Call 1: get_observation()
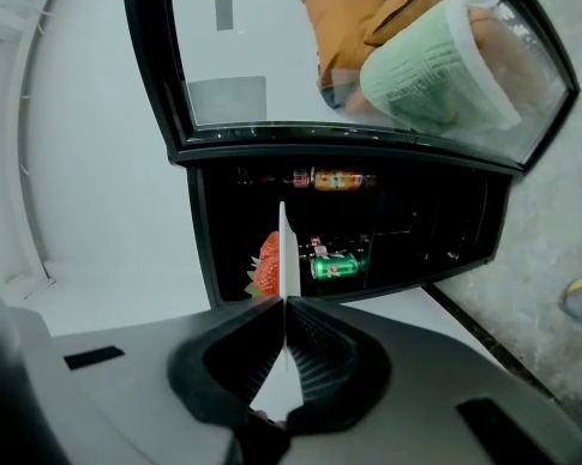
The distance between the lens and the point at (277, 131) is 24.5 centimetres.
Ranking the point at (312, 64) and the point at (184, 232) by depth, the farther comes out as the point at (184, 232).
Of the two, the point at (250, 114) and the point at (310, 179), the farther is the point at (310, 179).
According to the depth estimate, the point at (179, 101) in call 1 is 18.0 centimetres from the camera.
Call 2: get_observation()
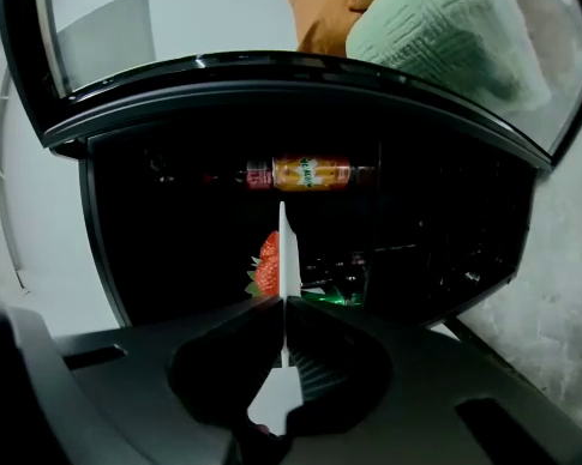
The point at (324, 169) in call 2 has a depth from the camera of 24.2 centimetres.
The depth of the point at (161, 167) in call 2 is 20.8 centimetres.
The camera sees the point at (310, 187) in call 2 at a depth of 25.8 centimetres.
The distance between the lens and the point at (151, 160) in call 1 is 61.5 centimetres.
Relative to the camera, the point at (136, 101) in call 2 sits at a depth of 9.3 centimetres.
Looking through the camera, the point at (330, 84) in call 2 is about 11.1 centimetres away.
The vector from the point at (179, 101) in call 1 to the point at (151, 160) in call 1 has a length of 63.3 centimetres.
